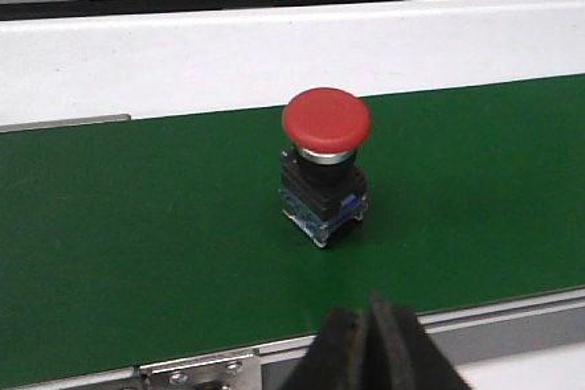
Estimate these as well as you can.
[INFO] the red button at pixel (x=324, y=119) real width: 3.6 cm
